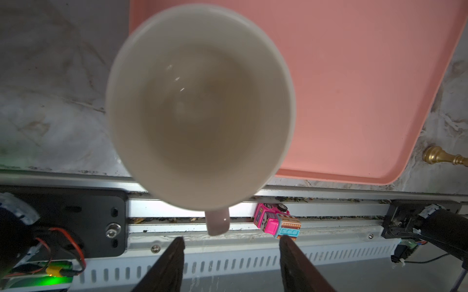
Operator: The pale pink cup @ (200, 106): how do the jaws need to move on all three axes to get there?
Robot: left 1.0 inches, up 2.2 inches and forward 3.5 inches
Operator: State the lateral offset of the pink toy car @ (277, 222) with respect to the gripper tips.
Robot: right 2.2 inches
